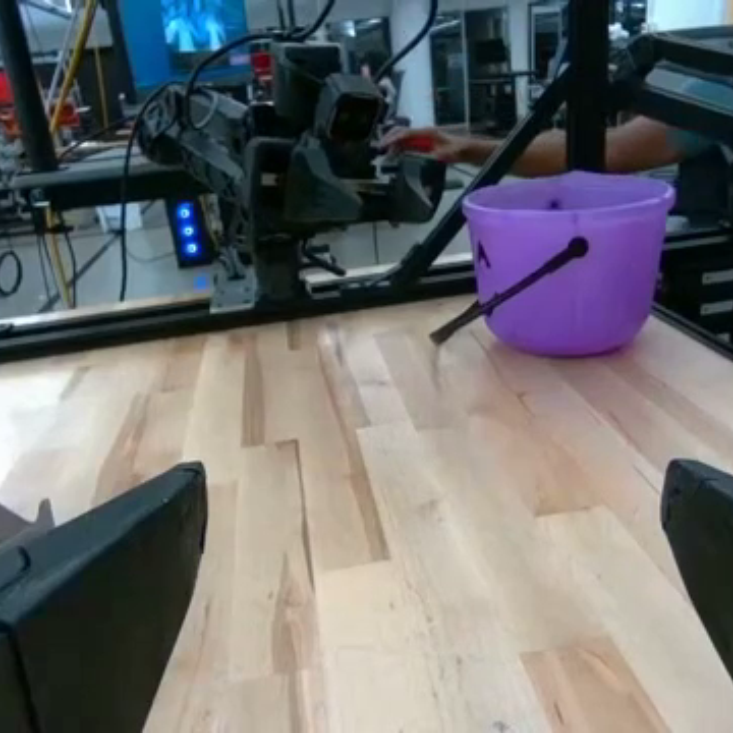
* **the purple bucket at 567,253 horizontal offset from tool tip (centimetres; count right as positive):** 13.6
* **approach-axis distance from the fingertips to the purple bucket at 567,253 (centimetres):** 42.1
